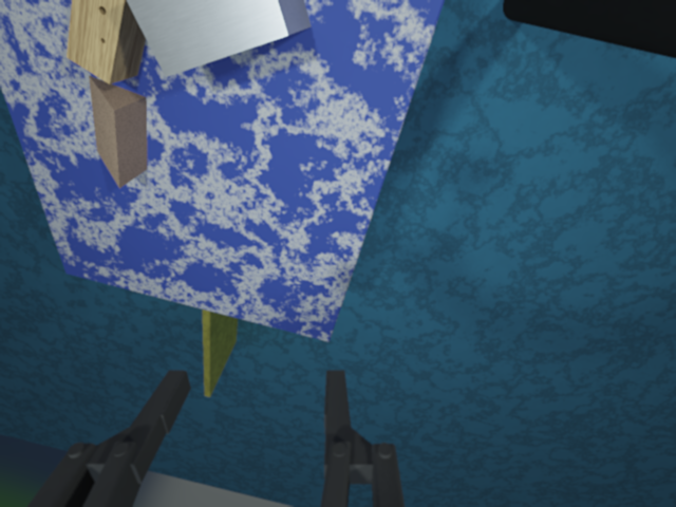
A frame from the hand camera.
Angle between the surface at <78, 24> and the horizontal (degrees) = 0
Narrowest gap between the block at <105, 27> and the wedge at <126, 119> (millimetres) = 22
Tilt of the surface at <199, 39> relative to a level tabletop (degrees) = 0
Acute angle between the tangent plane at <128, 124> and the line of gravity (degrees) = 0
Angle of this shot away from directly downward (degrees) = 37
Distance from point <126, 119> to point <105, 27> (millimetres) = 93
